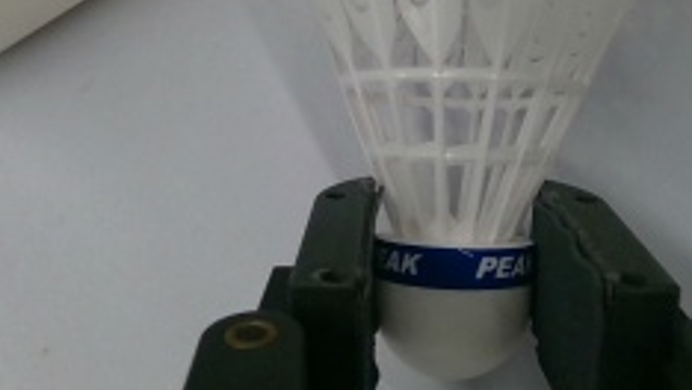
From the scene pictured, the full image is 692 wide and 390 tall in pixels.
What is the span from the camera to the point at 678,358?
6.5 centimetres

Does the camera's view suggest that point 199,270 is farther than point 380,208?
Yes

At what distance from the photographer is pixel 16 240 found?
5.73 inches

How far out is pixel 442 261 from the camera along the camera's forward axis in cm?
8.7

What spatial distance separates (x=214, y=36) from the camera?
0.477 feet

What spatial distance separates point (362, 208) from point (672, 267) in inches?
2.30

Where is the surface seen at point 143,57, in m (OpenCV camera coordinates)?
(-0.046, -0.031, 0.149)

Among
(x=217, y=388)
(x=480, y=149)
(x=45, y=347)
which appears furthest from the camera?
(x=45, y=347)

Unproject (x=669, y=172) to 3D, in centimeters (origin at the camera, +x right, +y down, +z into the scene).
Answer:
(5.9, -0.4, 11.3)

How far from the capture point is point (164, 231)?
0.137m

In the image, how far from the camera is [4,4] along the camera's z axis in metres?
0.138

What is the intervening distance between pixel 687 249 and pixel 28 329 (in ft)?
0.431

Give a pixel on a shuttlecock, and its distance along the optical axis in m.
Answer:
(468,96), 0.082 m

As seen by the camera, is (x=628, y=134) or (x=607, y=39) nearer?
(x=607, y=39)

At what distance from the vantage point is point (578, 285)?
75mm

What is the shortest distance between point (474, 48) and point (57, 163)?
0.107 m

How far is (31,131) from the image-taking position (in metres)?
0.152

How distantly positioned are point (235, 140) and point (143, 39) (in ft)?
0.118
